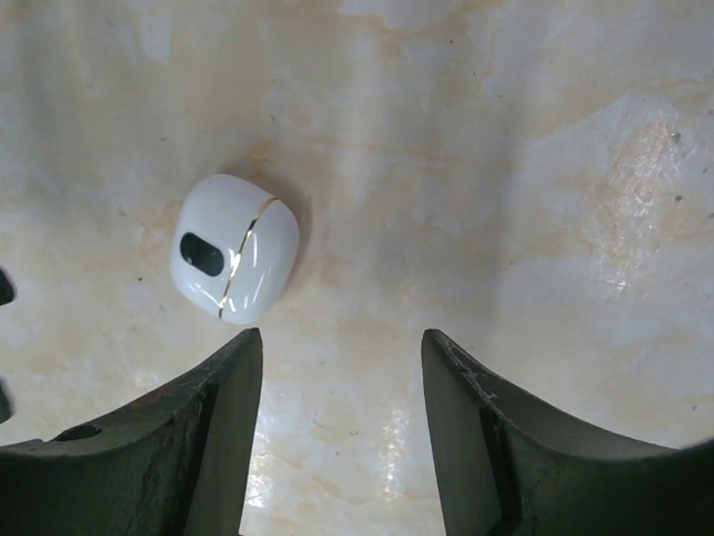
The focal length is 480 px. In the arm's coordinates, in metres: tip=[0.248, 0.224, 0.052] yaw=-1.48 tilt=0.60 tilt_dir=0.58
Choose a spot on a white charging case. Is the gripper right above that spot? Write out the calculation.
White charging case: pixel (234, 246)
Spot straight below the gripper: (375, 292)
Gap right in the picture ≈ -0.044 m
Gap up in the picture ≈ 0.022 m
Picture right, in the arm's axes = (cos(yaw), sin(yaw)) = (cos(-1.48), sin(-1.48)) = (0.091, -0.996)
Picture up, in the arm's axes = (-sin(yaw), cos(yaw)) = (0.996, 0.091)
Move = gap right · picture right + gap up · picture up = -0.044 · (0.091, -0.996) + 0.022 · (0.996, 0.091) = (0.018, 0.046) m
Goal = tip + move = (0.248, 0.224) + (0.018, 0.046) = (0.266, 0.270) m
Distance to move = √(0.018² + 0.046²) = 0.049 m
Lined up (within 0.02 m)? 0.049 ≥ 0.02, so no
